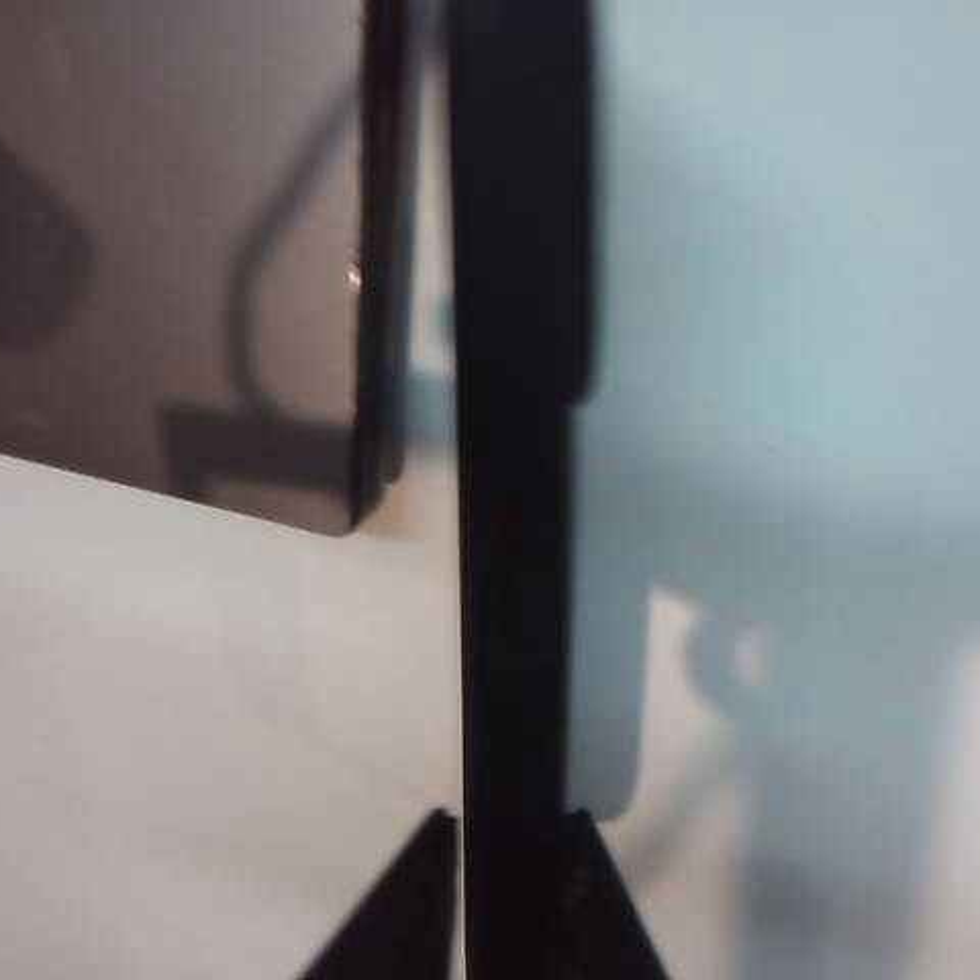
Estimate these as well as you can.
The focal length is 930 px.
Give the lateral move that would center the gripper on the glossy slab at (162, 246). (Unit: meters)
left 0.059

From where this photo was taken, how far away is the black bar at (517, 409)? (Unit: meters)
0.159

aligned with the black bar at (517, 409) within 0.023 m? Return a boolean.
true

With 0.2 m more along my pointing direction, would I still be short of the glossy slab at (162, 246)? Return a boolean.
false

